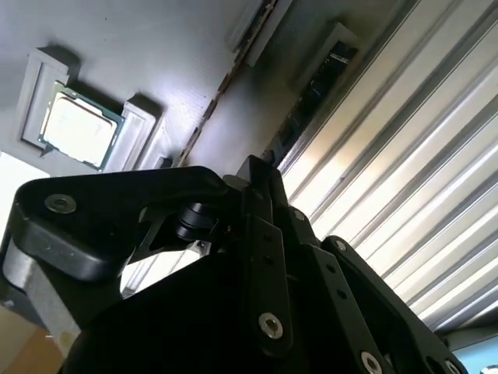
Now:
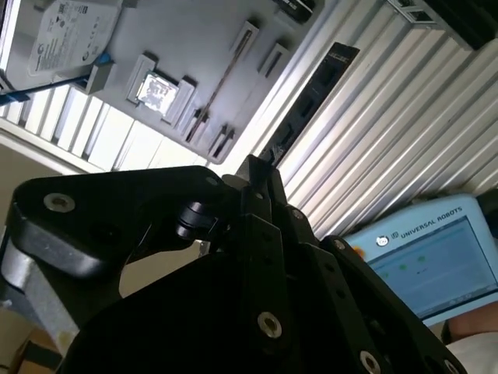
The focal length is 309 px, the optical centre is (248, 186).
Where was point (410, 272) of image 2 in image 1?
out of view
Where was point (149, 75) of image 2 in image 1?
[60, 94]
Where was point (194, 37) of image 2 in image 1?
[152, 12]
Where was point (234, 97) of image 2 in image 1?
[237, 133]
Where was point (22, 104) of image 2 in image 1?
out of view
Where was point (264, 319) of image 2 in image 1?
on the gripper
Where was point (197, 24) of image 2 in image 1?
out of view
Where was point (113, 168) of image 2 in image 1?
hidden
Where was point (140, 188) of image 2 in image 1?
on the gripper
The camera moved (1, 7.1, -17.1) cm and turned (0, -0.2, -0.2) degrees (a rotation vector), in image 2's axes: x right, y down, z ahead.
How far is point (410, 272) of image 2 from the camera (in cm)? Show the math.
In image 1: out of view, so can't triangulate
Depth by eye ~ 44.1 cm
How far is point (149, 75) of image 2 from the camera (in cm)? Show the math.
In image 1: (60, 94)
Lens distortion: small
Without the rotation = (60, 94) rotated by (0, 0.2, 0.2) degrees = (62, 94)
Parallax in x = 62 - 149 = -87 px
Pixels from centre = 62 - 248 = -186 px
Depth = (focal length * move right - pixels from centre * move ahead) / parallax = (309 * 1 - (-186) * (-17.1)) / (-87) = (309 - 3180.6) / (-87) = -2871.6 / (-87) = 33.0 cm
